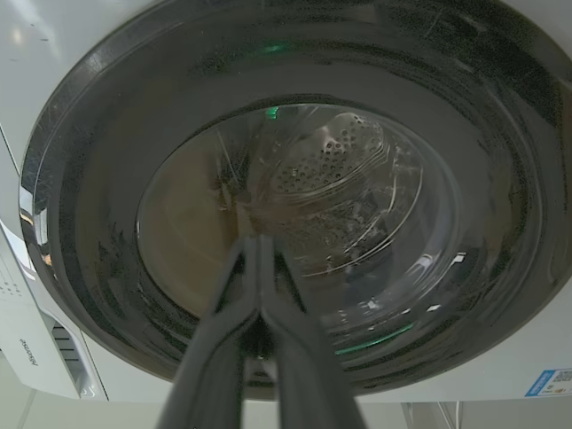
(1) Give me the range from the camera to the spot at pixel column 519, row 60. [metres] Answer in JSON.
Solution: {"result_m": 0.307}
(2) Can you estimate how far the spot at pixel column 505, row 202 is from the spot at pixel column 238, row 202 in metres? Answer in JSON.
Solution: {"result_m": 0.239}
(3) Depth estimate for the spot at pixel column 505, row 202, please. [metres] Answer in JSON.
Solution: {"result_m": 0.376}
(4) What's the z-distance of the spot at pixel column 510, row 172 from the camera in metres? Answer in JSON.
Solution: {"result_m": 0.353}
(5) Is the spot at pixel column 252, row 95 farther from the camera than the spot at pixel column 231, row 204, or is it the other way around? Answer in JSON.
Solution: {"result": "spot at pixel column 231, row 204"}
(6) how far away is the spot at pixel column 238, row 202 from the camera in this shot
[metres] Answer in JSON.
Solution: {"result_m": 0.443}
